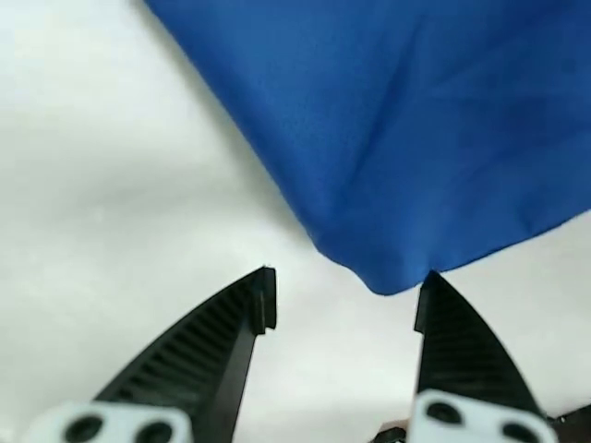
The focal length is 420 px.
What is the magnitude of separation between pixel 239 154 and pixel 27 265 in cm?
10.2

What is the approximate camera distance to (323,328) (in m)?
0.206

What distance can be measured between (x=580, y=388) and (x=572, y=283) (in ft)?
0.298

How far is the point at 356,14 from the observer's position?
13.2cm

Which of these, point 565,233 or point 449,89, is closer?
point 449,89

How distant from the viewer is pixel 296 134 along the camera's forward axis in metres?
0.146

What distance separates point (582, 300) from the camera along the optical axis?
0.210 m

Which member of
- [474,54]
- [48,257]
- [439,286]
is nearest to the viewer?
[439,286]

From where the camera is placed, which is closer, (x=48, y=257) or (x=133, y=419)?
(x=133, y=419)

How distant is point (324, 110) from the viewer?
145 mm

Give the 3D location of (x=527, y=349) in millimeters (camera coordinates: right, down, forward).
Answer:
(126, 69, 227)

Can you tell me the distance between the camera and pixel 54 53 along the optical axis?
13.0cm

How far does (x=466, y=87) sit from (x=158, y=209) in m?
0.123

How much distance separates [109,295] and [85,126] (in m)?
0.078

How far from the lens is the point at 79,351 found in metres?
0.202

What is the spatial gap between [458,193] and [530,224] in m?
0.038

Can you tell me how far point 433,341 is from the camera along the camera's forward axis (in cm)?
9.7

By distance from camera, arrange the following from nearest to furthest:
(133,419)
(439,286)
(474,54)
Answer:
1. (133,419)
2. (439,286)
3. (474,54)

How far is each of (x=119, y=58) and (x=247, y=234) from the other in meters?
0.078

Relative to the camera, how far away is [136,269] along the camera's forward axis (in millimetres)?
178

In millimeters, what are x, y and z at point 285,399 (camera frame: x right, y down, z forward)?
(-5, 99, 234)

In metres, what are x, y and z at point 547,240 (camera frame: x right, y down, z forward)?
(0.113, 0.008, 0.188)

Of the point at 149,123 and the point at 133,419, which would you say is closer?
the point at 133,419
